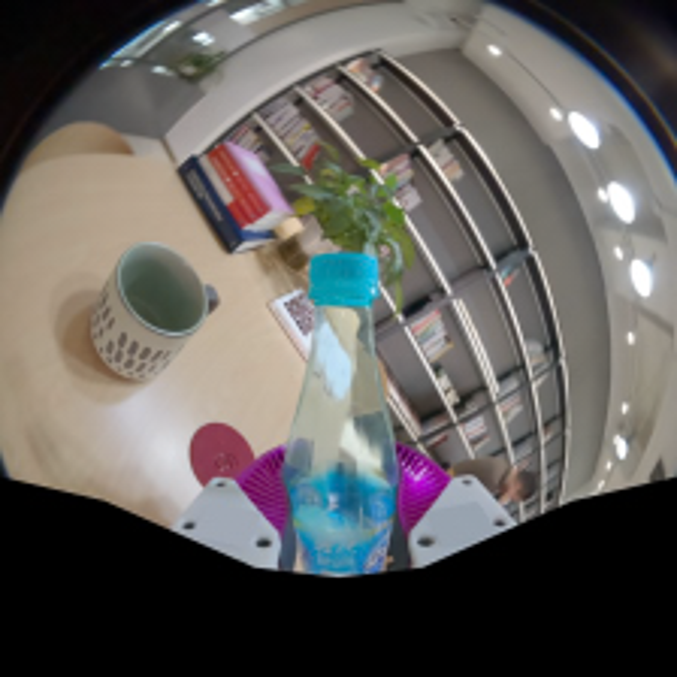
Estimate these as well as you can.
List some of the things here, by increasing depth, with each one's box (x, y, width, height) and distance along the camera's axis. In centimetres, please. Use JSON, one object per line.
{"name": "white patterned mug", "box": [91, 242, 127, 139], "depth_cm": 22.4}
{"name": "dark red coaster", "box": [190, 423, 64, 64], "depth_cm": 23.8}
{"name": "red book", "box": [209, 145, 51, 82], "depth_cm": 39.0}
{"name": "red book", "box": [224, 142, 45, 76], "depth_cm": 42.4}
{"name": "dark blue book", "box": [178, 157, 97, 97], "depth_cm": 43.7}
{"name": "green potted plant", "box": [269, 142, 148, 169], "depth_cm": 53.0}
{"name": "red book", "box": [302, 145, 18, 24], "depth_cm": 168.6}
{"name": "metal bookshelf", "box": [272, 51, 299, 469], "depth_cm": 187.7}

